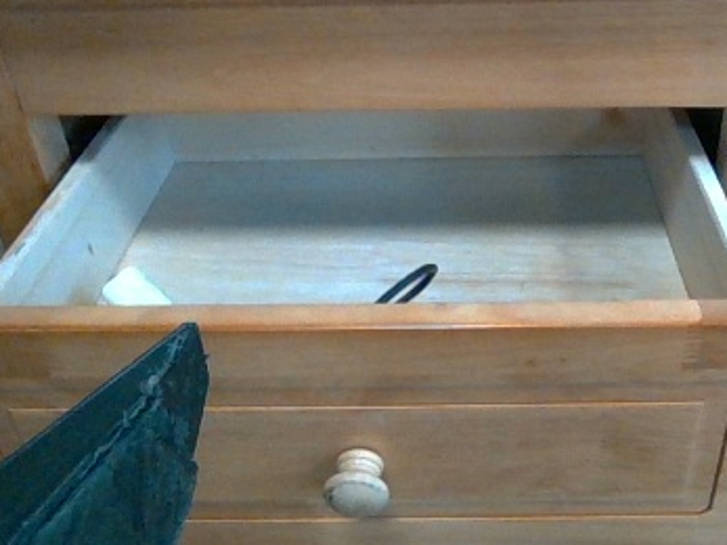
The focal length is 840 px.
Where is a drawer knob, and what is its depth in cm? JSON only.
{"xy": [355, 491], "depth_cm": 32.3}
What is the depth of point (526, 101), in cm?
42.4
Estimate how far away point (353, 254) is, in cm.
50.1
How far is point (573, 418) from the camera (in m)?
0.32
